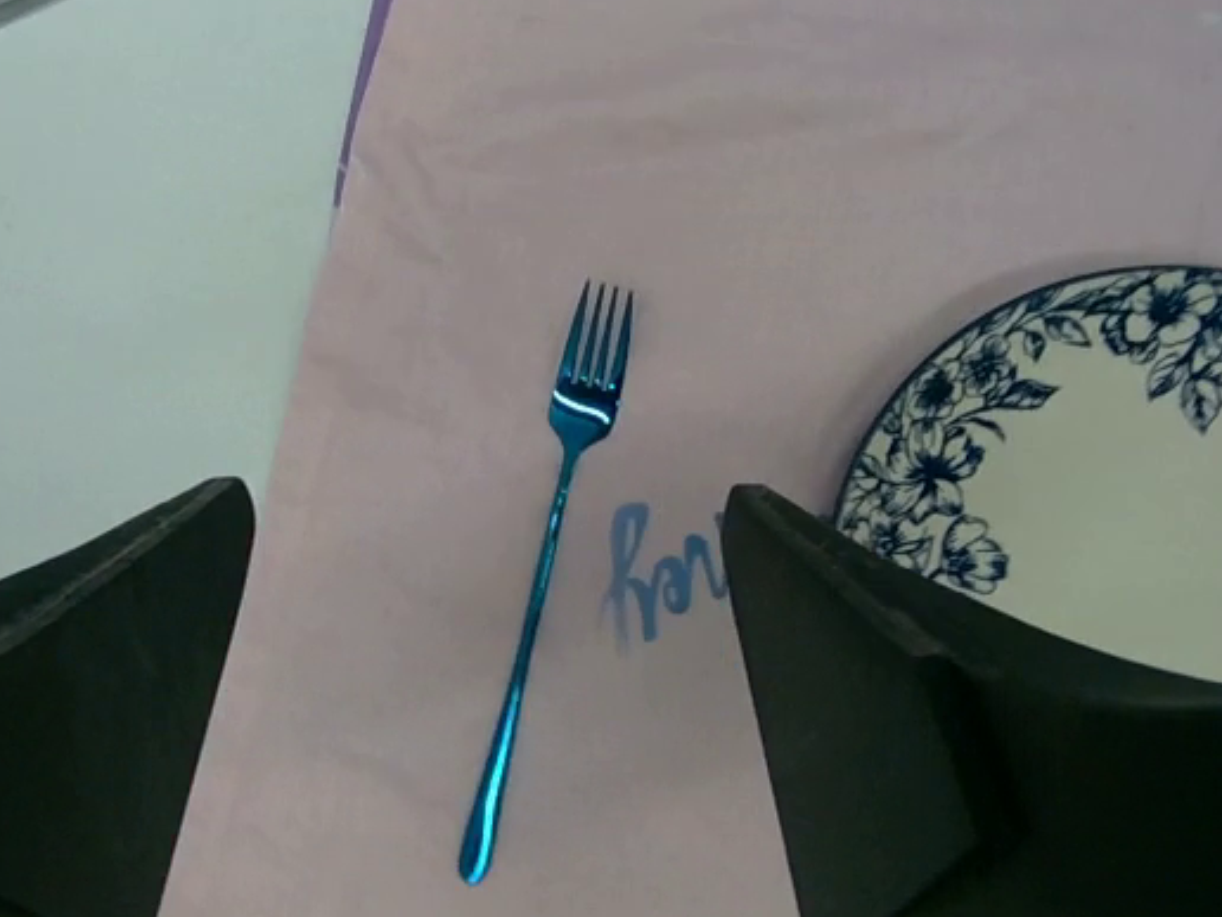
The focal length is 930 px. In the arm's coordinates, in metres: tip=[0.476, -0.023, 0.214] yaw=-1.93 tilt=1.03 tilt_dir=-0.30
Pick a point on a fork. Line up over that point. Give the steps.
Fork: at (586, 392)
Going straight down, the gripper lands at: (559, 517)
Error right in the image ≈ 0.009 m
Error up in the image ≈ 0.044 m
Image right, in the arm's axes = (cos(yaw), sin(yaw)) = (cos(-1.93), sin(-1.93)) = (-0.352, -0.936)
Image up, in the arm's axes = (-sin(yaw), cos(yaw)) = (0.936, -0.352)
Move = error right * image right + error up * image up = 0.009 * (-0.352, -0.936) + 0.044 * (0.936, -0.352) = (0.038, -0.024) m
Target = tip + move = (0.476, -0.023) + (0.038, -0.024) = (0.514, -0.047) m
Length of the move = sqrt(0.038^2 + (-0.024)^2) = 0.045 m
Lined up before moving (within 0.02 m)? 0.045 >= 0.02, so no
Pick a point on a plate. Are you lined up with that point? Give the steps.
Plate: at (1076, 467)
Going straight down, the gripper lands at: (559, 517)
Error right in the image ≈ 0.173 m
Error up in the image ≈ 0.016 m
Image right, in the arm's axes = (cos(yaw), sin(yaw)) = (cos(-1.93), sin(-1.93)) = (-0.352, -0.936)
Image up, in the arm's axes = (-sin(yaw), cos(yaw)) = (0.936, -0.352)
Move = error right * image right + error up * image up = 0.173 * (-0.352, -0.936) + 0.016 * (0.936, -0.352) = (-0.046, -0.168) m
Target = tip + move = (0.476, -0.023) + (-0.046, -0.168) = (0.430, -0.191) m
Length of the move = sqrt((-0.046)^2 + (-0.168)^2) = 0.174 m
Lined up (within 0.02 m)? 0.174 >= 0.02, so no
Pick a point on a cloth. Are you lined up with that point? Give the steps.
Cloth: at (827, 143)
Going straight down, the gripper lands at: (559, 517)
Error right in the image ≈ 0.097 m
Error up in the image ≈ 0.131 m
Image right, in the arm's axes = (cos(yaw), sin(yaw)) = (cos(-1.93), sin(-1.93)) = (-0.352, -0.936)
Image up, in the arm's axes = (-sin(yaw), cos(yaw)) = (0.936, -0.352)
Move = error right * image right + error up * image up = 0.097 * (-0.352, -0.936) + 0.131 * (0.936, -0.352) = (0.088, -0.137) m
Target = tip + move = (0.476, -0.023) + (0.088, -0.137) = (0.564, -0.160) m
Length of the move = sqrt(0.088^2 + (-0.137)^2) = 0.163 m
Lined up (within 0.02 m)? 0.163 >= 0.02, so no
